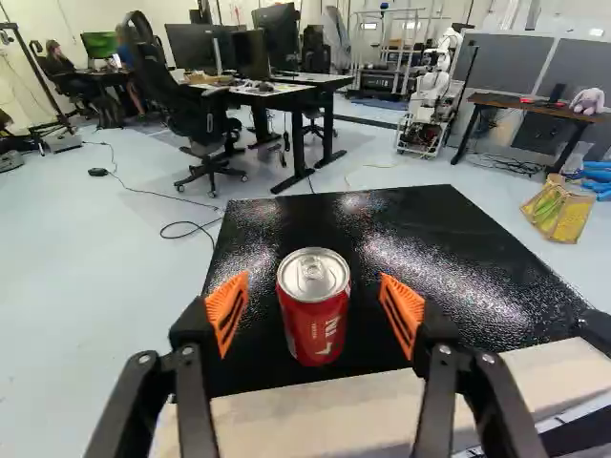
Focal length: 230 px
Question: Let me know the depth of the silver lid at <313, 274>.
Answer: 0.167 m

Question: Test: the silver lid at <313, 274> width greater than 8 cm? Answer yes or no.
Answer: No

